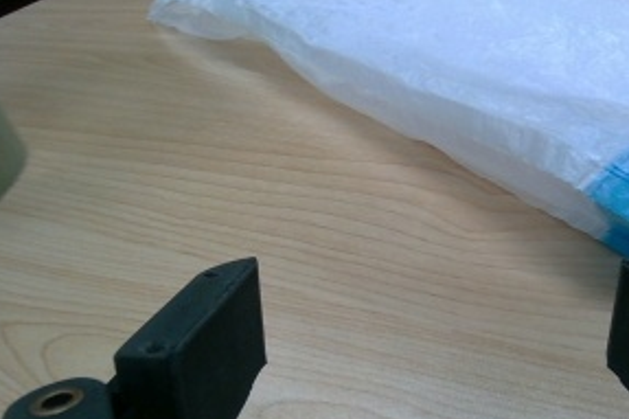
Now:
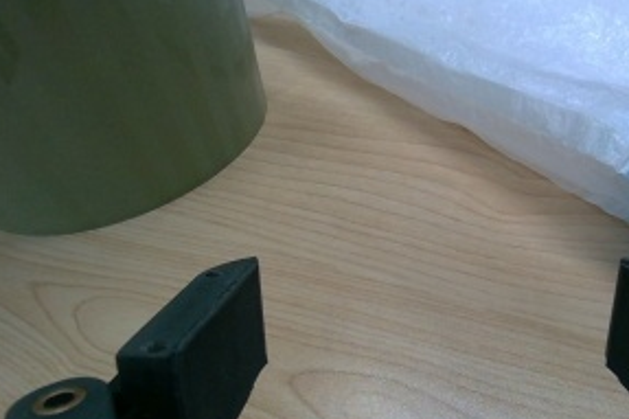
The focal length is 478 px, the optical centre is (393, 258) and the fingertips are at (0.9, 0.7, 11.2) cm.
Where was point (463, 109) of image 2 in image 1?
[428, 127]
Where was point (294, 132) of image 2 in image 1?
[263, 156]
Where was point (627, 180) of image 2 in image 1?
[586, 196]
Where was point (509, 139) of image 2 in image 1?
[473, 156]
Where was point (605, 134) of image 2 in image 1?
[562, 151]
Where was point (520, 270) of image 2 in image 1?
[487, 290]
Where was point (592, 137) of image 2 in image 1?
[550, 154]
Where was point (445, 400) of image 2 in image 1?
out of view
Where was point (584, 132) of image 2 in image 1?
[542, 149]
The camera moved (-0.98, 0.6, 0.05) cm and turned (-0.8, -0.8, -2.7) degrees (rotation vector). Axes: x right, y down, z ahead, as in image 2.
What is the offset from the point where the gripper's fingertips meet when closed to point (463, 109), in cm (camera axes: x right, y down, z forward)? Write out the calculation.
Same point in image 1: (428, 127)
Lens distortion: small
With the camera's turn undone = (428, 127) rotated by (0.8, 0.8, 2.7) degrees = (441, 122)
Shift in x = 441 − 463 = -22 px
Pixels from centre = 441 − 393 = 48 px
Depth = (focal length × move right − pixels from centre × move ahead) / shift = (478 × (-0.98) − 48 × 0.05) / (-22) = (-468.44 − 2.4) / (-22) = -470.84 / (-22) = 21.4 cm
Right of the camera = (x − centre x) × depth / focal length = (463 − 393) × 21.4 / 478 = 3.1 cm
Down from the camera = (y − centre y) × depth / focal length = (109 − 258) × 21.4 / 478 = -6.7 cm
From the fingertips = (right, down, depth) − fingertips = (3.1, -6.7, 21.4) − (0.9, 0.7, 11.2) = (2.2, -7.4, 10.2) cm
Would closing now pinch that exact spot? no
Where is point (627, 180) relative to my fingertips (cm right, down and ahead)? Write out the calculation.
Same point in image 1: (586, 196)
Lens distortion: small
With the camera's turn undone = (586, 196) rotated by (0.8, 0.8, 2.7) degrees = (597, 198)
Shift in x = 597 − 627 = -30 px
Pixels from centre = 597 − 393 = 204 px
Depth = (focal length × move right − pixels from centre × move ahead) / shift = (478 × (-0.98) − 204 × 0.05) / (-30) = (-468.44 − 10.2) / (-30) = -478.64 / (-30) = 16.0 cm
Right of the camera = (x − centre x) × depth / focal length = (627 − 393) × 16.0 / 478 = 7.8 cm
Down from the camera = (y − centre y) × depth / focal length = (180 − 258) × 16.0 / 478 = -2.6 cm
From the fingertips = (right, down, depth) − fingertips = (7.8, -2.6, 16.0) − (0.9, 0.7, 11.2) = (6.9, -3.3, 4.8) cm
Would closing now pinch that exact spot? no
